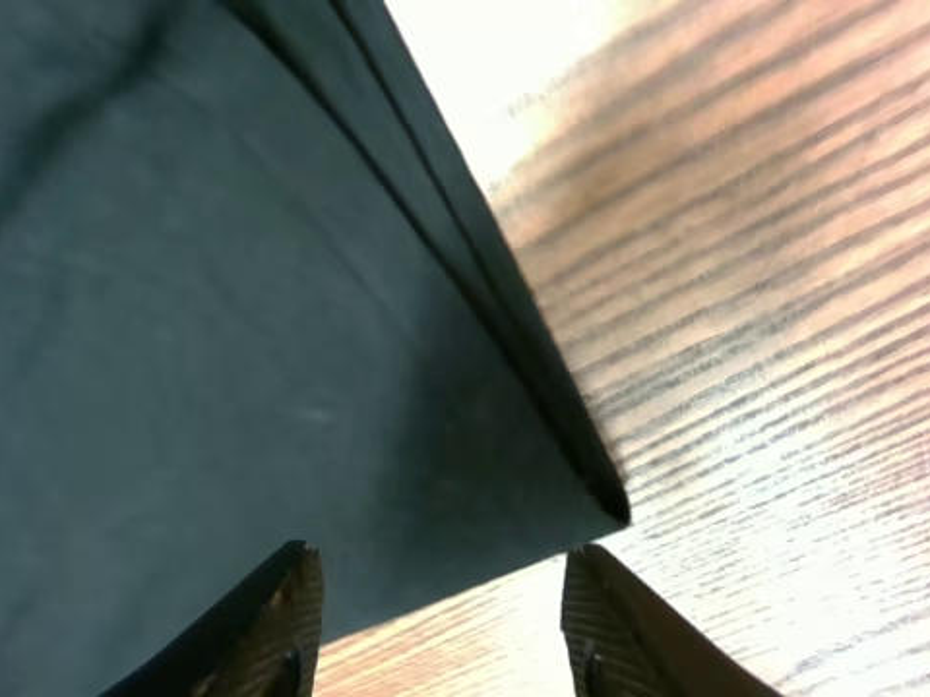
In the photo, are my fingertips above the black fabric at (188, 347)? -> No
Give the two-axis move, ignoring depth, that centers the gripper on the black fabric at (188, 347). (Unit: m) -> Left 0.065 m / up 0.003 m
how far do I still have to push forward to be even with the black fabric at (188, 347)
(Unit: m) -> Roughly 0.075 m
